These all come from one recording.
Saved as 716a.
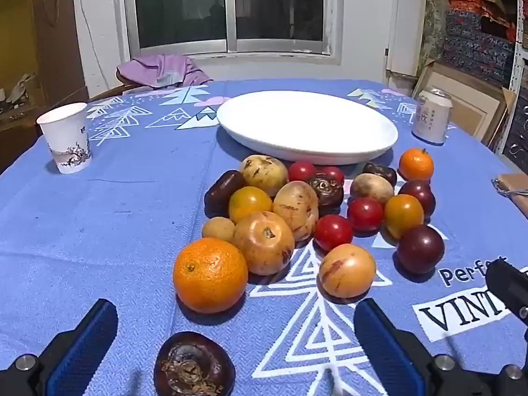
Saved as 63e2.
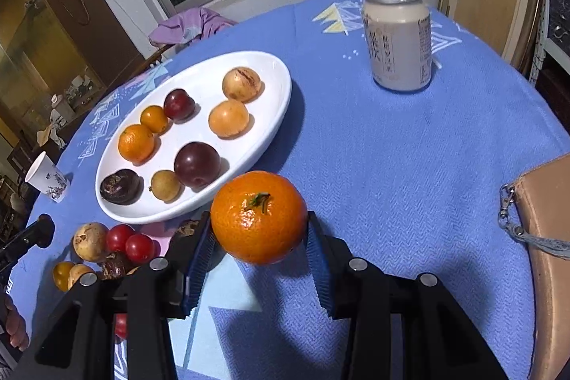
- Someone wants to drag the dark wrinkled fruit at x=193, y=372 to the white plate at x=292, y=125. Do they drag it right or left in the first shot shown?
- right
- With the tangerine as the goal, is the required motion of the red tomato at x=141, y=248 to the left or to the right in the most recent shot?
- right
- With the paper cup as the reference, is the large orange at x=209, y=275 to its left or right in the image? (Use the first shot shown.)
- right
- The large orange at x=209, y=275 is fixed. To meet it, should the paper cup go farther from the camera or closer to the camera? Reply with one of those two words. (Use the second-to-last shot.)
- closer
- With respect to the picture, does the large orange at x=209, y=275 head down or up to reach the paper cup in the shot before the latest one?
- up
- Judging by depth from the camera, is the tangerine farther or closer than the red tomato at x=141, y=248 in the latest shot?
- closer
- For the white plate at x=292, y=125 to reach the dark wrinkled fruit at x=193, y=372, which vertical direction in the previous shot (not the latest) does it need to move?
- down
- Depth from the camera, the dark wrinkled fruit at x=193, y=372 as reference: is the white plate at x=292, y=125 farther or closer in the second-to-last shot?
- farther
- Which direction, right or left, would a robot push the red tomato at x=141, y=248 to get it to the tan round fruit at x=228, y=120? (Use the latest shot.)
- right
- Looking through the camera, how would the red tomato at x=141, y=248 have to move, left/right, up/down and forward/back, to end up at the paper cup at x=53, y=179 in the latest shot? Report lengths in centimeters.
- left: 28.0cm / up: 3.3cm / forward: 15.3cm
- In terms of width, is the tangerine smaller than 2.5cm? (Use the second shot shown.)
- no
